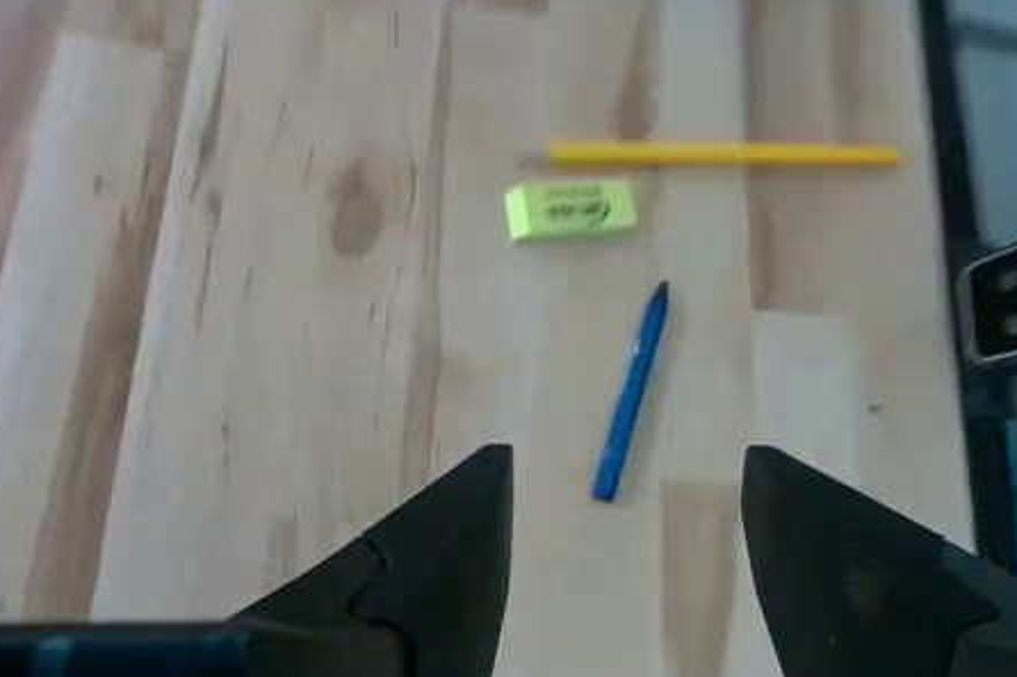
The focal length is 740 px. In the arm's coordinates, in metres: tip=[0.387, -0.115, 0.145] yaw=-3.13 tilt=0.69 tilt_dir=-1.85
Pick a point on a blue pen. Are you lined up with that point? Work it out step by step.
Blue pen: pixel (646, 347)
Spot straight below the gripper: (500, 543)
Offset right in the picture ~ 0.052 m
Offset up in the picture ~ 0.071 m
Picture right, in the arm's axes = (cos(yaw), sin(yaw)) = (cos(-3.13), sin(-3.13)) = (-1.000, -0.012)
Picture up, in the arm's axes = (-sin(yaw), cos(yaw)) = (0.012, -1.000)
Move = offset right * picture right + offset up * picture up = 0.052 * (-1.000, -0.012) + 0.071 * (0.012, -1.000) = (-0.051, -0.072) m
Target = tip + move = (0.387, -0.115) + (-0.051, -0.072) = (0.336, -0.187) m
Distance to move = sqrt((-0.051)**2 + (-0.072)**2) = 0.088 m
Lined up (within 0.02 m)? 0.088 >= 0.02, so no
